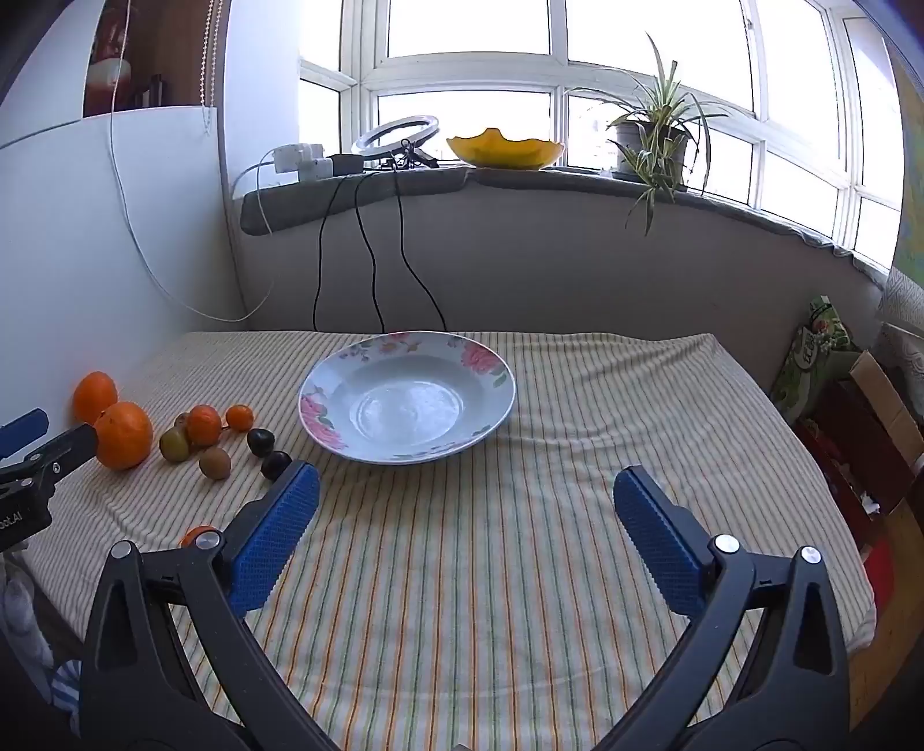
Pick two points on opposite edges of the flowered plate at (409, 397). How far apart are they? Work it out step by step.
Actual size ≈ 17.7 cm
Opposite edges: (299, 415), (513, 380)
Size in the image = √((513 − 299)² + (415 − 380)²) = 217 px
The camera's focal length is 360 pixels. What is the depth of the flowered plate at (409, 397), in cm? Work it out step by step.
Distance from the camera = focal length × actual size ÷ size in the image = 360 × 17.7 ÷ 217 = 29.4 cm
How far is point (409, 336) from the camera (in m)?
0.36
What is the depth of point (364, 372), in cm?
33.6
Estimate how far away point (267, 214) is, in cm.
52.0
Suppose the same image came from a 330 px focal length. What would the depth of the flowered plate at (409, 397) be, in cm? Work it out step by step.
Distance from the camera = focal length × actual size ÷ size in the image = 330 × 17.7 ÷ 217 = 26.9 cm
